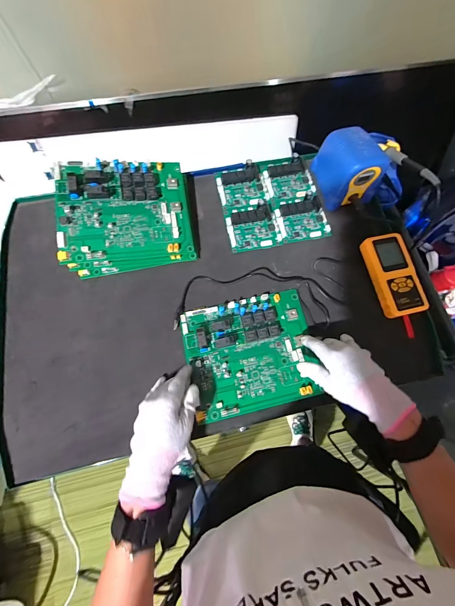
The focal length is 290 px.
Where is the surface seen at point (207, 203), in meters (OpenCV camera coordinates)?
(-0.038, -0.192, 0.551)

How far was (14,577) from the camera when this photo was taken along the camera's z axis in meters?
1.082

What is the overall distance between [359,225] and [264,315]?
0.245 m

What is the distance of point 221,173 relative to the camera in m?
0.562

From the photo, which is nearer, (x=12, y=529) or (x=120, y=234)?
(x=120, y=234)

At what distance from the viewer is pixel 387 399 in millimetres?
343

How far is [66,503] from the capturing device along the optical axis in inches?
47.03

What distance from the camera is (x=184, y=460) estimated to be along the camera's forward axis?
3.645ft

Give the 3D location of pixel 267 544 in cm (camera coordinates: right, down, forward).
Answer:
(3.8, 22.2, 28.6)

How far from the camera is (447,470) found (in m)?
0.321

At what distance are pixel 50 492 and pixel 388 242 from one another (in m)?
1.415

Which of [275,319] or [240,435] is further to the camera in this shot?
[240,435]

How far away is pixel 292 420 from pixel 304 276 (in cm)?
84.7

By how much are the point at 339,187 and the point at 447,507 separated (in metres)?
0.463

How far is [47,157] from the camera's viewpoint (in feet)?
2.545

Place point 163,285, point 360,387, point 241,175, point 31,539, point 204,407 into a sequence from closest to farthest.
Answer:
point 360,387 → point 204,407 → point 163,285 → point 241,175 → point 31,539

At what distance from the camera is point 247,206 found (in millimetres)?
547

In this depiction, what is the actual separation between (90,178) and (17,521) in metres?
1.351

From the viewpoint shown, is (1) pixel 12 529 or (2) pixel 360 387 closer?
(2) pixel 360 387

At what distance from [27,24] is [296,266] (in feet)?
3.528

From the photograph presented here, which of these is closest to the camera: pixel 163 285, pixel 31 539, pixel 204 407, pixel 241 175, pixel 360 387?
pixel 360 387

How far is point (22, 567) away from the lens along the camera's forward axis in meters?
1.101

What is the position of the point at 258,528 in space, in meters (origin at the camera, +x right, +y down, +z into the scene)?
(0.032, 0.228, 0.312)
